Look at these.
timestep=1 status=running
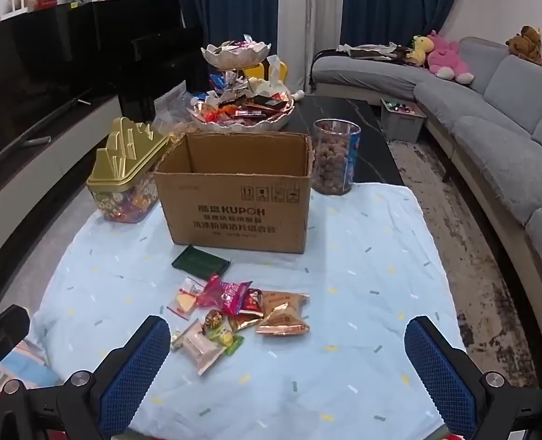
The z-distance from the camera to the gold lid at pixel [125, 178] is 49.4 cm.
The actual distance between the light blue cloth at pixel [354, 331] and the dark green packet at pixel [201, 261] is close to 26.2 cm.
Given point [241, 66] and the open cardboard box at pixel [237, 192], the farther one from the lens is point [241, 66].
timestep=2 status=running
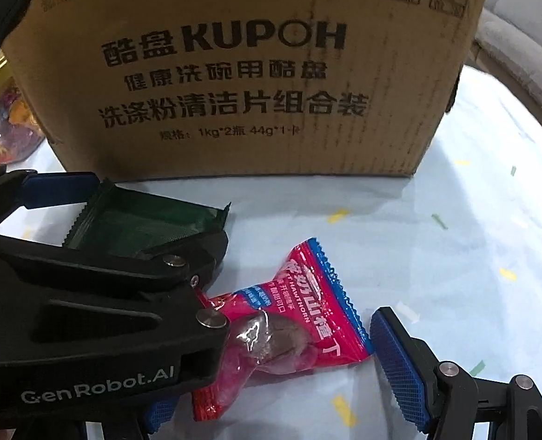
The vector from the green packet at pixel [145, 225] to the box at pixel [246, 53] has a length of 8.8 cm.
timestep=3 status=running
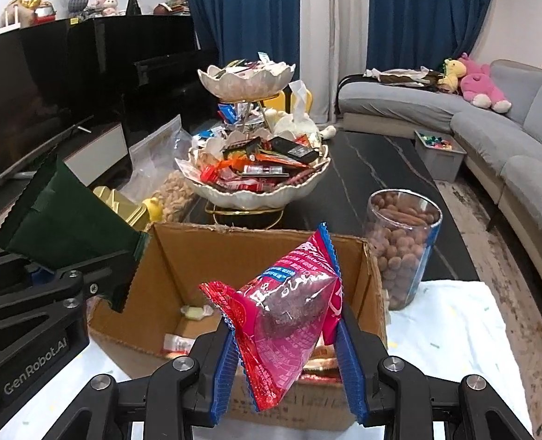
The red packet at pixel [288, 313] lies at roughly 9.6 cm from the camera.
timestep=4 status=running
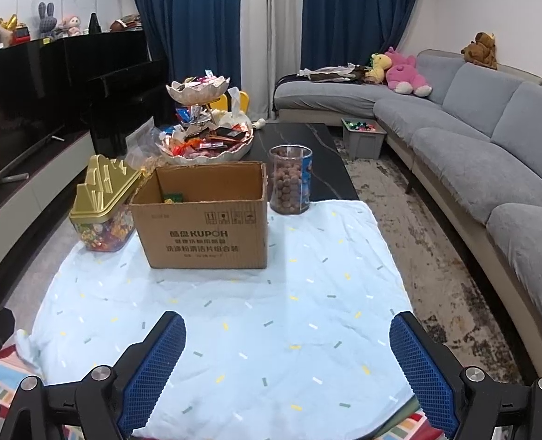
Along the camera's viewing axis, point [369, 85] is 215.9 cm out.
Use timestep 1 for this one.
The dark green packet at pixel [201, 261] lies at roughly 45.9 cm from the camera.
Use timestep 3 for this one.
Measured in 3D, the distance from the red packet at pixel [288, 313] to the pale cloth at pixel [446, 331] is 34.1 cm.
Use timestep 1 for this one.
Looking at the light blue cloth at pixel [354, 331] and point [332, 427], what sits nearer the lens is point [332, 427].
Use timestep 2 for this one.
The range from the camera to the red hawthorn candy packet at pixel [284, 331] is 8.8 cm.
